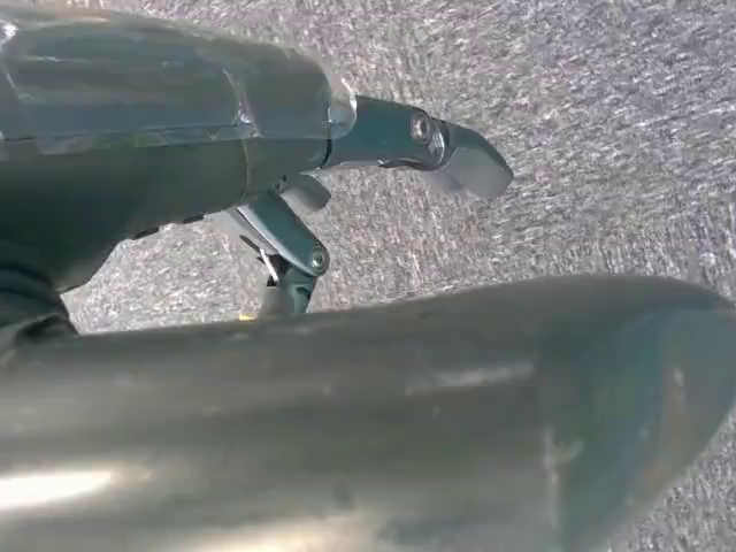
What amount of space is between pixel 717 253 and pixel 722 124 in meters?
0.12

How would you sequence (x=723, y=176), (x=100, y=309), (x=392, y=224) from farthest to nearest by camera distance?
(x=100, y=309), (x=392, y=224), (x=723, y=176)

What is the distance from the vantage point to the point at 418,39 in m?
0.56

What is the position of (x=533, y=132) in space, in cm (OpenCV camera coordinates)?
(17.6, -15.3, 51.5)

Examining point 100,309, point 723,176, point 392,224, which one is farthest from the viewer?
point 100,309

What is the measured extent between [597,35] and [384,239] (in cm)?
31.7

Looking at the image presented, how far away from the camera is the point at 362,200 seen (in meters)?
0.62

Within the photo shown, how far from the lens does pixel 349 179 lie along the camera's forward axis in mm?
625

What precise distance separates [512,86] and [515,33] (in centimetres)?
5.3

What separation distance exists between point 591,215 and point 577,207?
0.02m

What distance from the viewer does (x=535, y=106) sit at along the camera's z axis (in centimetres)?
51.0

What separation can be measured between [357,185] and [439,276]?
155 mm

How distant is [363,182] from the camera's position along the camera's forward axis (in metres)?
0.61

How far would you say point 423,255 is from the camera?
1.939ft

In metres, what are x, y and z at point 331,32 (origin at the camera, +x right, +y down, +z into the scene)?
(-0.044, -0.298, 0.607)

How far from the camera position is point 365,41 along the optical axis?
0.59 metres

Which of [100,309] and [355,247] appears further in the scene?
[100,309]

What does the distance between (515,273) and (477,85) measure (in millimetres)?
211

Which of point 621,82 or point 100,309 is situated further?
point 100,309

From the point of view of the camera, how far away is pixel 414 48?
562 millimetres

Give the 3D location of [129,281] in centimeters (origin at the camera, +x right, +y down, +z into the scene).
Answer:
(-39.1, 0.9, 83.6)

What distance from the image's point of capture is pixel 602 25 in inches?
18.44
